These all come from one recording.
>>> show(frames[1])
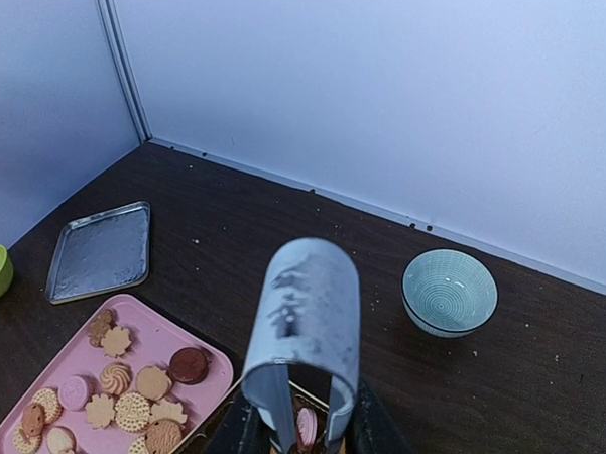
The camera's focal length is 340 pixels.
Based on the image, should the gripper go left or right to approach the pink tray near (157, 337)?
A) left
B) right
A)
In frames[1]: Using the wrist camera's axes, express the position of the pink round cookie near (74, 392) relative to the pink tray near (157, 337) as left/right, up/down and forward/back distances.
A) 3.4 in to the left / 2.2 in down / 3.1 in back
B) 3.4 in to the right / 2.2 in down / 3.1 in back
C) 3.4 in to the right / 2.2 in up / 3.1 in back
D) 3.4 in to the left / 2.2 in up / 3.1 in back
A)
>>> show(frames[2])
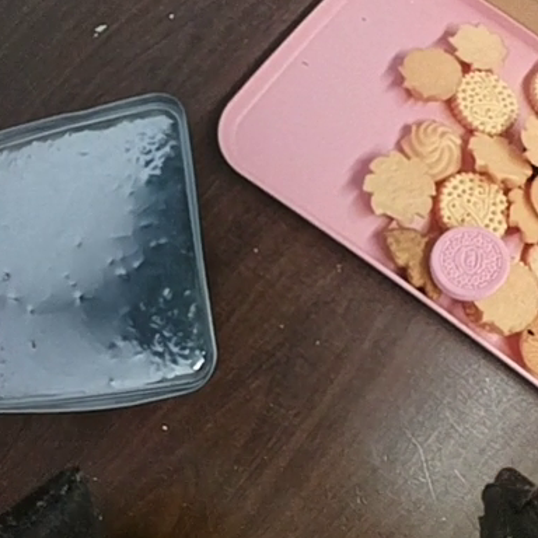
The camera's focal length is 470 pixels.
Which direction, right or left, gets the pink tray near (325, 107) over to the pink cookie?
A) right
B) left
A)
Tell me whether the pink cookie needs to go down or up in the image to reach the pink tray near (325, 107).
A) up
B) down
A)
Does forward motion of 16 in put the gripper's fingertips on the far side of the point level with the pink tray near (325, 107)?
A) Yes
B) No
A)
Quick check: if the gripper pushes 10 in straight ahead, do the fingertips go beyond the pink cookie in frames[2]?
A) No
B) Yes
B)
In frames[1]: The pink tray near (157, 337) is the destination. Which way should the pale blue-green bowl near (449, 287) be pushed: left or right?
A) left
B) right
A)
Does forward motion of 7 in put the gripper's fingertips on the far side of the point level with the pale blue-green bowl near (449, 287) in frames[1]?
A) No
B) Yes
A)
